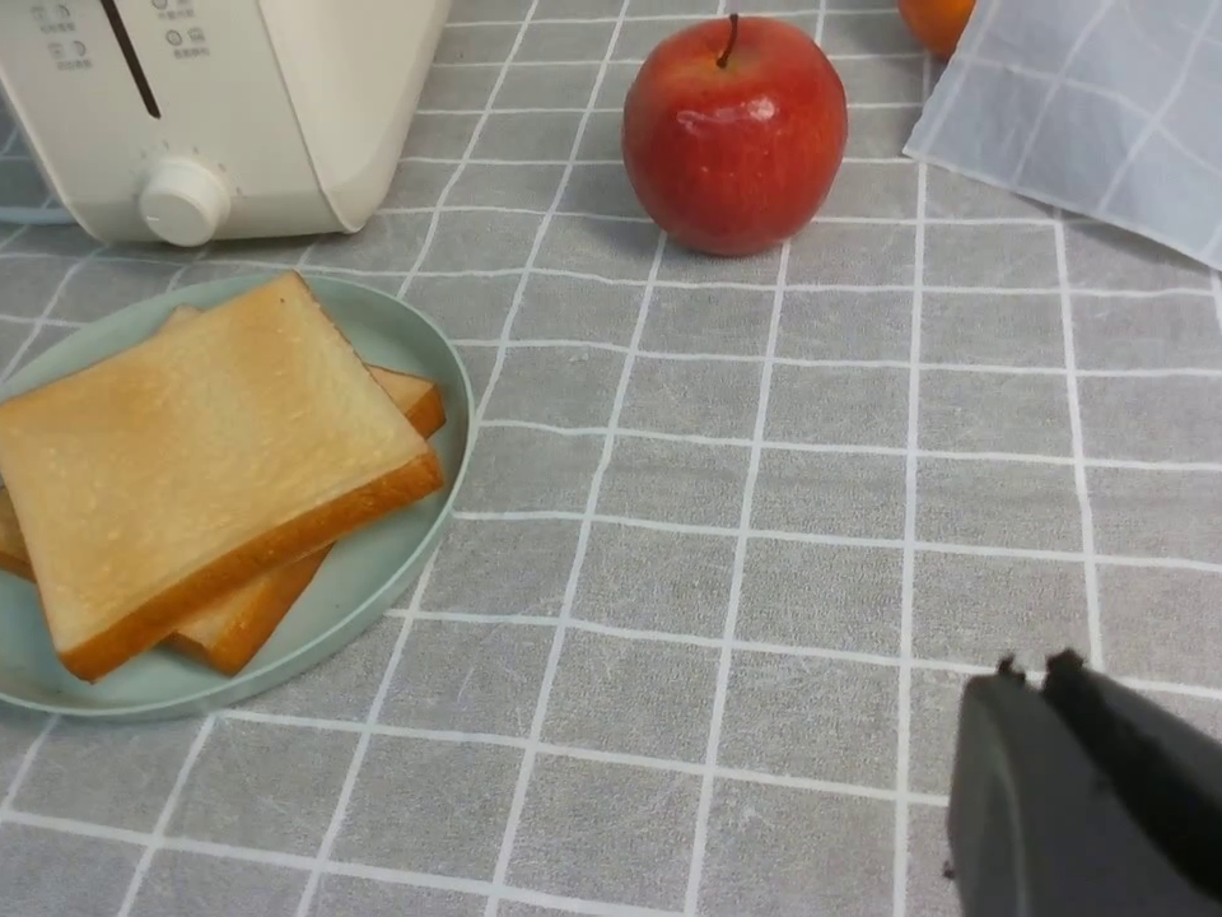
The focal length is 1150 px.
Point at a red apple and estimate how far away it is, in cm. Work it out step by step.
Position in the image: (735, 99)
Edges: (623, 124), (843, 146)
Apparent size = √((843 − 623)² + (146 − 124)²) = 221 px
True size ≈ 7.8 cm
Distance from the camera = focal length × true size / apparent size = 1150 × 7.8 / 221 = 40.6 cm
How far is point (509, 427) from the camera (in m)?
0.40
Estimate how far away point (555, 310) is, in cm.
43.3
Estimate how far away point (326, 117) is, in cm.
42.1
